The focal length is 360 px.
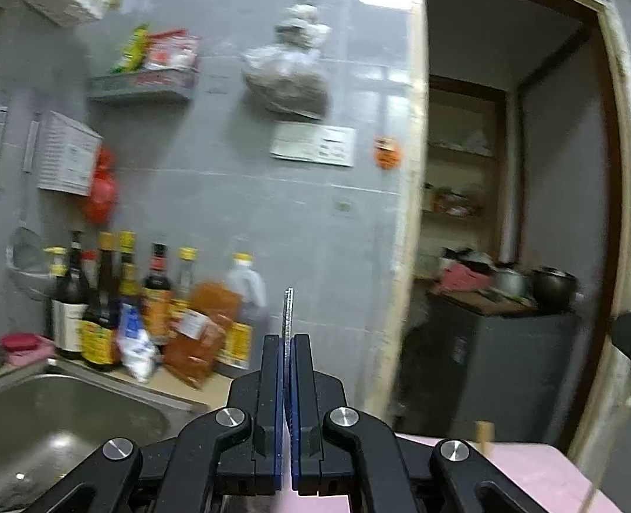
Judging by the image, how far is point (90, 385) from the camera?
52.2 centimetres

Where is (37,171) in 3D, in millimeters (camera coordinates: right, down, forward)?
(-563, -175, 559)

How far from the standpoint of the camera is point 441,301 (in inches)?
57.09

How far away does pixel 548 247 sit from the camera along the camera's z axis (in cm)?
145.5

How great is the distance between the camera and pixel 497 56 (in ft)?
5.742

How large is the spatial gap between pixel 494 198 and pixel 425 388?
117.2cm

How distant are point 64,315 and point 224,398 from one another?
0.354 metres

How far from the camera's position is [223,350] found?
67.9 centimetres

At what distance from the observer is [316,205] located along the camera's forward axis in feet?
2.484

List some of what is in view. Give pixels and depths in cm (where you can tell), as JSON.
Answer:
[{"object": "pink mat", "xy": [543, 491], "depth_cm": 35.7}, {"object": "thin metal utensil handle", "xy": [288, 321]}]

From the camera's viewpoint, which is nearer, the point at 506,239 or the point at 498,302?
the point at 498,302

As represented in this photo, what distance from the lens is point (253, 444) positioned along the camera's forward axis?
2.91 inches

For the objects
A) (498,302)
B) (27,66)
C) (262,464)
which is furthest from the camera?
(498,302)

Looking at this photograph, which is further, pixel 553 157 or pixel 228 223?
pixel 553 157

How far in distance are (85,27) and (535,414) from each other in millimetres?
1878

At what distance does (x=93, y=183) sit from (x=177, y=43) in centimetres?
38.6

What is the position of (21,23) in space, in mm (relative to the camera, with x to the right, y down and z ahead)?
(-541, -447, 398)

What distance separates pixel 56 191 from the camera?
62.9 centimetres
